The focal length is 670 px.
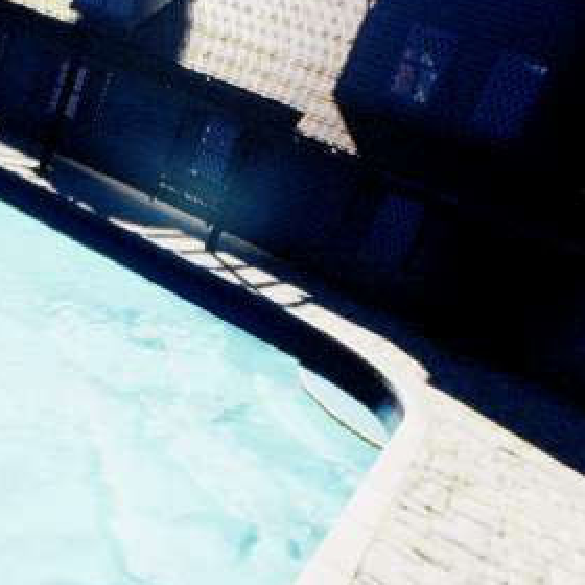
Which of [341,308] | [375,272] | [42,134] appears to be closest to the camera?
[341,308]

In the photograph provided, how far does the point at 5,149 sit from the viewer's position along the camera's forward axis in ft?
51.8

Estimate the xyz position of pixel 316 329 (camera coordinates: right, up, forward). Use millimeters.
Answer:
(335, -621, 11562)

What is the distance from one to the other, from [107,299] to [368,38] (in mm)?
8636

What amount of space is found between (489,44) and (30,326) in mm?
11419

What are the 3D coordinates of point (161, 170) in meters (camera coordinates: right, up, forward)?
(-3.61, 3.32, 17.84)

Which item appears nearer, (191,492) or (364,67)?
(191,492)

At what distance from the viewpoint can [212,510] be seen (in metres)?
8.21

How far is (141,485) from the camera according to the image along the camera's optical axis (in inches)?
349

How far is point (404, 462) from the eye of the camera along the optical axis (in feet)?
24.2

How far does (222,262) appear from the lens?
13.6 m

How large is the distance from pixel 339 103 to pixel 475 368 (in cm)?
689

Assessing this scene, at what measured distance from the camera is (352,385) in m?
11.1

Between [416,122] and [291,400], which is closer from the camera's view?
[291,400]

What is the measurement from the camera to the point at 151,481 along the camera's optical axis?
346 inches

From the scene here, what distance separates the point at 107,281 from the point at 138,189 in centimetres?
590

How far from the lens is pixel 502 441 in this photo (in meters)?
9.85

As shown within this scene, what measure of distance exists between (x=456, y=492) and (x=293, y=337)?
494 cm

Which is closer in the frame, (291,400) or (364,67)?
(291,400)

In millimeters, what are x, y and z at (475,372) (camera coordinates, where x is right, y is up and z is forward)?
(3401, -1552, 13552)

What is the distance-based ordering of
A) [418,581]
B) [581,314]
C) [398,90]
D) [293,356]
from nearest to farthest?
[418,581], [293,356], [581,314], [398,90]

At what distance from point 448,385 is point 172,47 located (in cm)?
1168

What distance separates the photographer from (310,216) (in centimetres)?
1672
